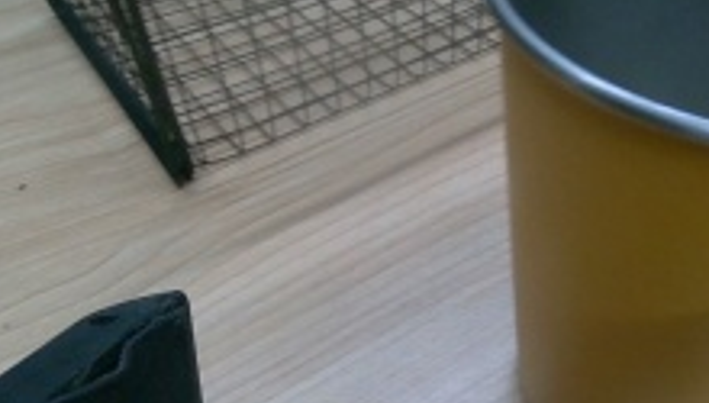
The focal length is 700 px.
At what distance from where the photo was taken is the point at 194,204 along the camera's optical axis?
0.800ft

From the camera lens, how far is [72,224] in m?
0.243

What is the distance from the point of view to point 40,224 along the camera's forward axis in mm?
244

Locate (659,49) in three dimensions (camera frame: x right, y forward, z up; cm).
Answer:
(6.8, 15.0, 3.4)

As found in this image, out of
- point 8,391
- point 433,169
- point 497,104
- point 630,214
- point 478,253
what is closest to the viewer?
point 8,391

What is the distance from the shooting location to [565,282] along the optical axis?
12.1cm

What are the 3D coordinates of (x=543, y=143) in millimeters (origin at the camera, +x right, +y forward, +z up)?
(29, 105, 9)

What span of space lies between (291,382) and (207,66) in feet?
0.508

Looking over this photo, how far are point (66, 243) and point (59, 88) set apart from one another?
88 mm

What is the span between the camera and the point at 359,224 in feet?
0.756

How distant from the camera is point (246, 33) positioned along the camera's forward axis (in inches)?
12.43

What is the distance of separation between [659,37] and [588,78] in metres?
0.076

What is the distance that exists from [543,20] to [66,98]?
0.215m

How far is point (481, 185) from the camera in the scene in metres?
0.238

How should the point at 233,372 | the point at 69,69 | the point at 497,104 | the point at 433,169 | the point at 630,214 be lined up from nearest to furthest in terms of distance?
the point at 630,214, the point at 233,372, the point at 433,169, the point at 497,104, the point at 69,69

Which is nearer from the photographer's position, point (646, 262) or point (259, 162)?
point (646, 262)

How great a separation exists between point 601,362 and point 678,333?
0.071 ft

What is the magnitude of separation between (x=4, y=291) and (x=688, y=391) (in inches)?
7.69

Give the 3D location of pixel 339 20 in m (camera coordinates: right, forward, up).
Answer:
(-0.005, 0.319, 0.078)

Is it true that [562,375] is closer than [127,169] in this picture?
Yes

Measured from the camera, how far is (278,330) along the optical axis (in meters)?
0.204

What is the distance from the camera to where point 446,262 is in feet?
0.707

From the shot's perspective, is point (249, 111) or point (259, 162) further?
point (249, 111)
